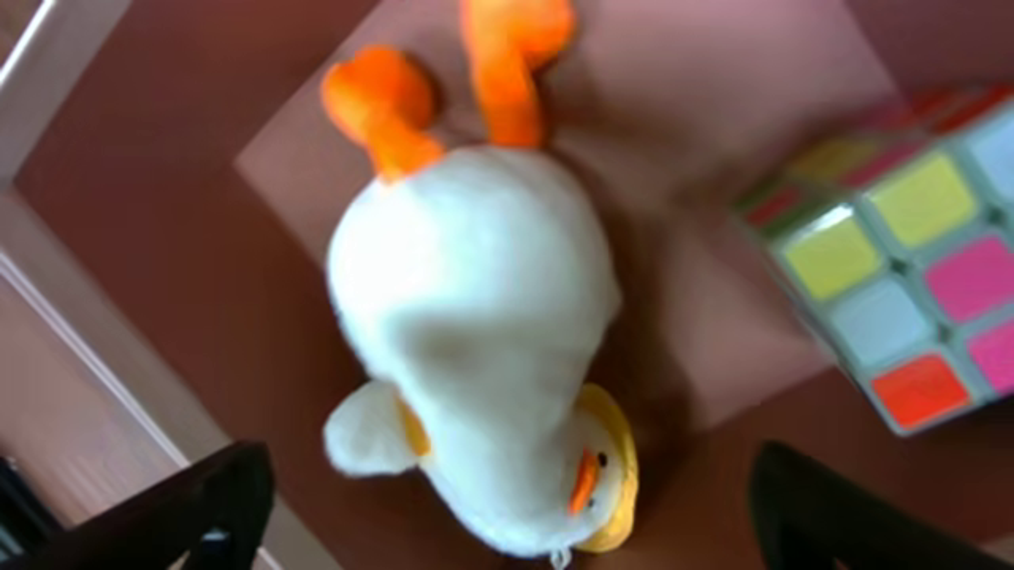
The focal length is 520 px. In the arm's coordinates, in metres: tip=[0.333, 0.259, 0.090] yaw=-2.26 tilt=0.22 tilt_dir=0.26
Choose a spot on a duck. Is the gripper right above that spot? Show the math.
Duck: at (472, 287)
Spot straight below the gripper: (528, 382)
Error right in the image ≈ -0.013 m
Error up in the image ≈ 0.024 m
Image right, in the arm's axes = (cos(yaw), sin(yaw)) = (cos(-2.26), sin(-2.26)) = (-0.636, -0.772)
Image up, in the arm's axes = (-sin(yaw), cos(yaw)) = (0.772, -0.636)
Move = error right · image right + error up · image up = -0.013 · (-0.636, -0.772) + 0.024 · (0.772, -0.636) = (0.027, -0.005) m
New position = tip + move = (0.333, 0.259) + (0.027, -0.005) = (0.360, 0.254) m
Distance to move = √(0.027² + (-0.005)²) = 0.027 m
Lined up (within 0.02 m)? 0.027 ≥ 0.02, so no
